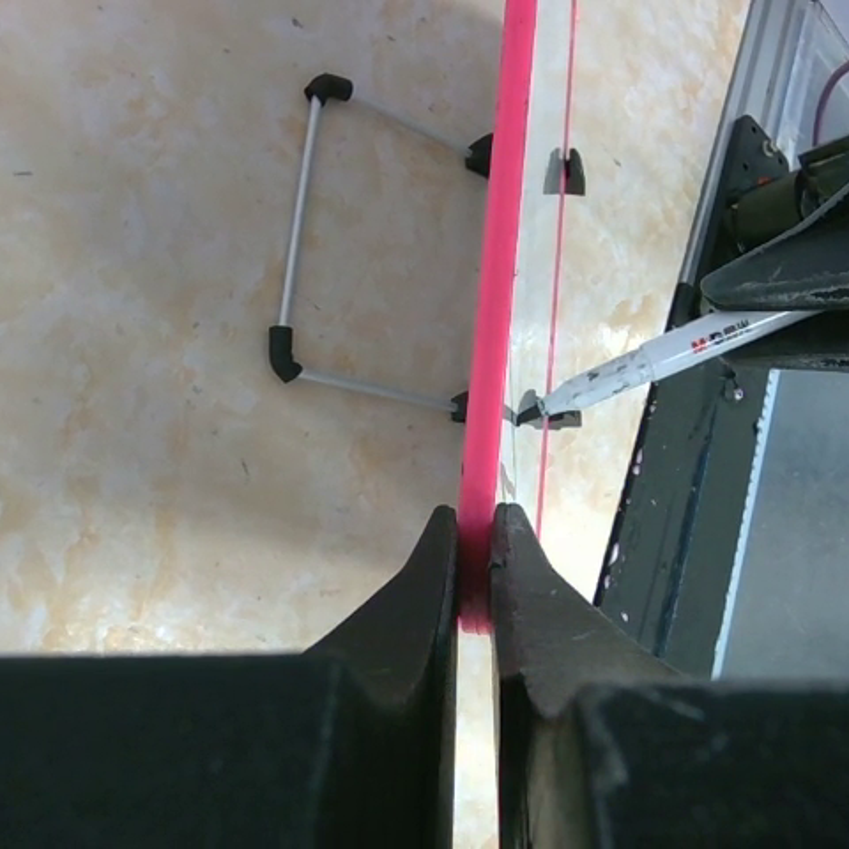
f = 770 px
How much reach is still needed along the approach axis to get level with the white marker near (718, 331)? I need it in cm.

5.5 cm from the fingertips.

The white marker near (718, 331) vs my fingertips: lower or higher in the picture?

In the picture, the white marker near (718, 331) appears higher than the fingertips.

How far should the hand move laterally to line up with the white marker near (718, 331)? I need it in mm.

Probably 58 mm to the right.

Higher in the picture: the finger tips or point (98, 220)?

In the picture, point (98, 220) appears higher than the finger tips.

